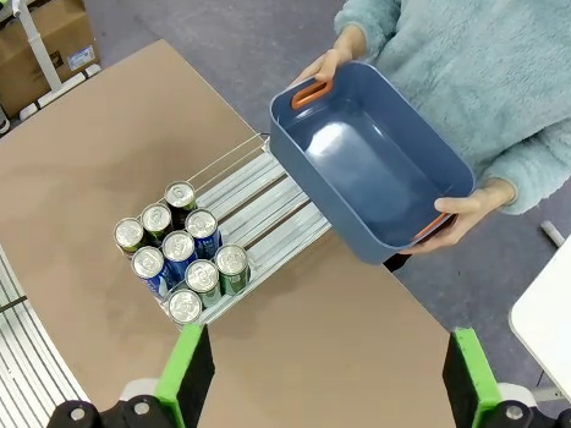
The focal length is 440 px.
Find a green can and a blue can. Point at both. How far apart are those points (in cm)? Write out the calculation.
Green can: at (232, 265), depth ≈ 66.7 cm
Blue can: at (179, 250), depth ≈ 66.3 cm
Gap across the image ≈ 8.9 cm
Depth gap = 66.7 - 66.3 = 0.4 cm
Straight-line distance = √(gap across the image² + depth gap²) = √(8.9² + 0.4²) = 8.9 cm
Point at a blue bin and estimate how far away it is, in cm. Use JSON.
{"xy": [372, 164], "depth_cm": 70.3}
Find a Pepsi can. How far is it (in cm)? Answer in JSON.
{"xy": [148, 264], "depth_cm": 64.4}
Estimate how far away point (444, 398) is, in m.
0.756
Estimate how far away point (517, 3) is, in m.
0.514
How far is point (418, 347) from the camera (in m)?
0.792
